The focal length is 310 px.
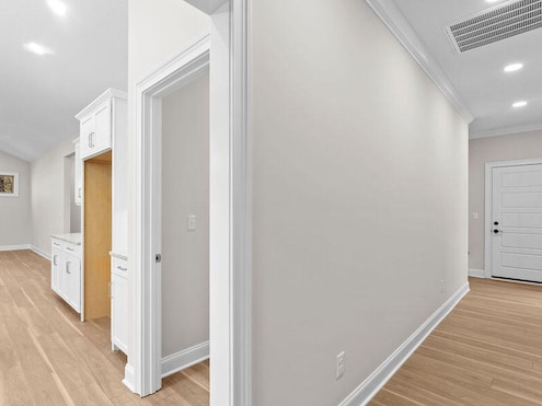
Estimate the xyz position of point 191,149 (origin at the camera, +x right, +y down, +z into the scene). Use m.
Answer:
(-0.62, -0.42, 2.42)

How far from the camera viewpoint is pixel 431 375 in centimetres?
230

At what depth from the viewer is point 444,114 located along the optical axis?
3565 mm

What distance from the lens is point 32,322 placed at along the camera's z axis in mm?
3230

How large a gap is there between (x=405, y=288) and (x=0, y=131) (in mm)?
9031

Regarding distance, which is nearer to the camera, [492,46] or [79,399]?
[79,399]

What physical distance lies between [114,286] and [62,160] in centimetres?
583

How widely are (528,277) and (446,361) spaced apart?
12.9 ft

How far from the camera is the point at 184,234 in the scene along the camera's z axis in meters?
2.37

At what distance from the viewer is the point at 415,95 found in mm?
2779

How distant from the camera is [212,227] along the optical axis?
123 cm

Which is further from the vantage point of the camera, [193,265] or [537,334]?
[537,334]

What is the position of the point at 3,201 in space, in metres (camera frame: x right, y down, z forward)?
(-7.56, -0.03, 8.62)

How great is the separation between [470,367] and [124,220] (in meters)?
2.99

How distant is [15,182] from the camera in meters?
8.85

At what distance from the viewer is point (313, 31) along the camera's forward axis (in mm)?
1580

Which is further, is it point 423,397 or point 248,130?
point 423,397

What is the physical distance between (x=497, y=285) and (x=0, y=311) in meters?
6.95

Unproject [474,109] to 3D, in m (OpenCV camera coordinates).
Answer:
(2.80, -1.28, 4.44)

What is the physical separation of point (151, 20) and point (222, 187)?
149 cm

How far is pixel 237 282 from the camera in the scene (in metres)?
1.16

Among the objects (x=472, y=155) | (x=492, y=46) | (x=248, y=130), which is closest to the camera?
(x=248, y=130)

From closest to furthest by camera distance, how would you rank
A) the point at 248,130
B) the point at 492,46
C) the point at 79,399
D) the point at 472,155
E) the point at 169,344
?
the point at 248,130
the point at 79,399
the point at 169,344
the point at 492,46
the point at 472,155
